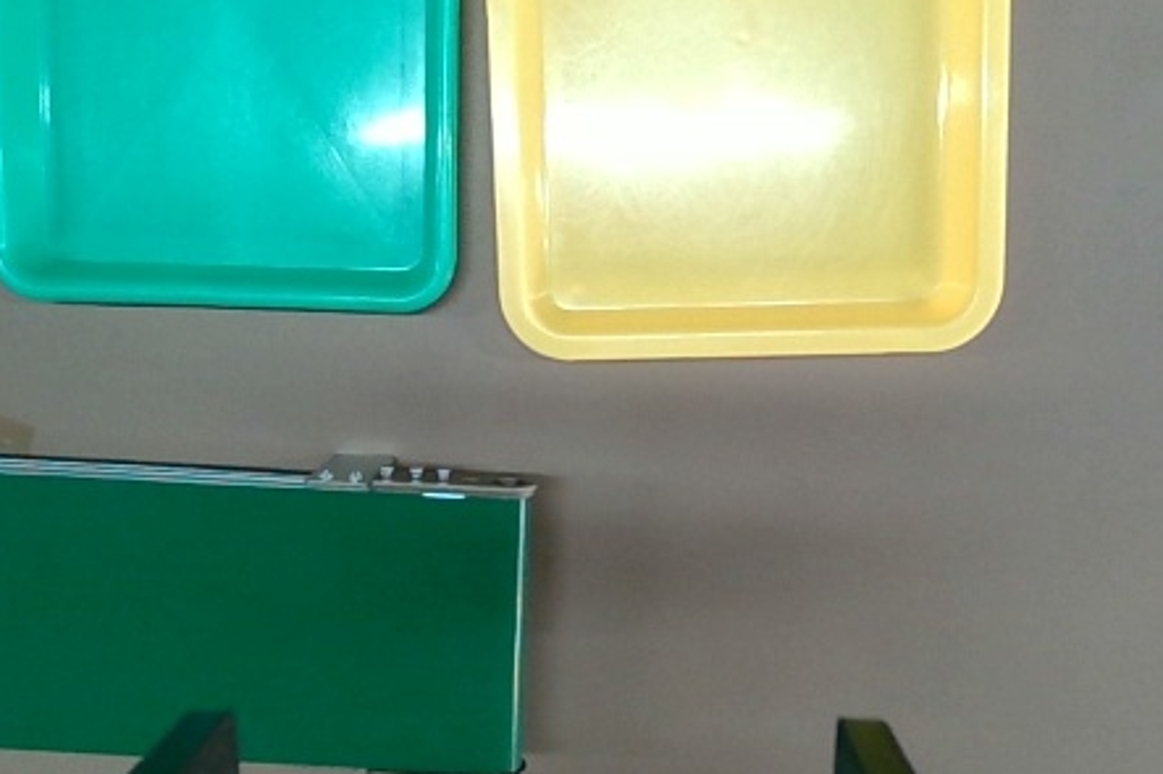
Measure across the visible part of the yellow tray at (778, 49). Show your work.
Physical span ≈ 26.3 cm
Opposite edges: (492, 49), (1006, 49)
Apparent span = 1006 - 492 = 514 px
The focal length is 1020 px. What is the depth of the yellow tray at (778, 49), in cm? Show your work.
Distance = focal length · physical span / apparent span = 1020 · 26.3 / 514 = 52.2 cm
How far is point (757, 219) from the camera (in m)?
0.55
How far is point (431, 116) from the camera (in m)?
0.54
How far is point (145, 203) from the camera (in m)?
0.56
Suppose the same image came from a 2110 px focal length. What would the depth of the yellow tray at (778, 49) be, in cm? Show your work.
Distance = focal length · physical span / apparent span = 2110 · 26.3 / 514 = 108.0 cm
